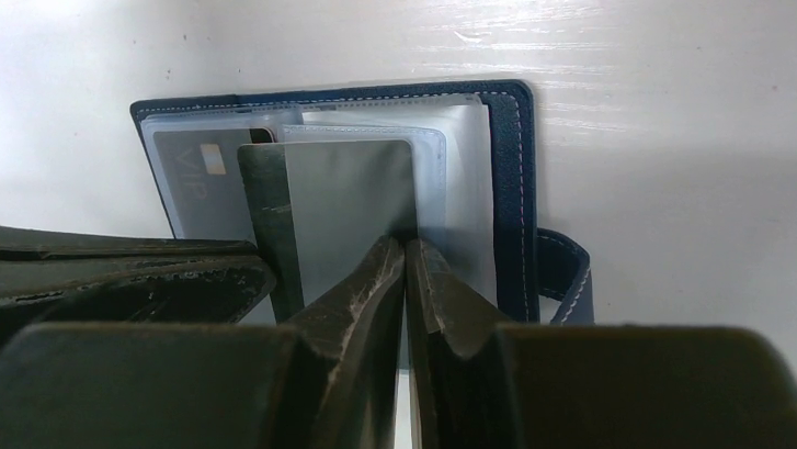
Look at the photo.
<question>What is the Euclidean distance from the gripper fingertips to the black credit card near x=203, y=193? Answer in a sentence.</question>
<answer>The black credit card near x=203, y=193 lies roughly 82 mm from the fingertips.</answer>
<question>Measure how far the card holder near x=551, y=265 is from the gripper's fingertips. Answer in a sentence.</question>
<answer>The gap between the jaw tips and the card holder near x=551, y=265 is about 44 mm.</answer>
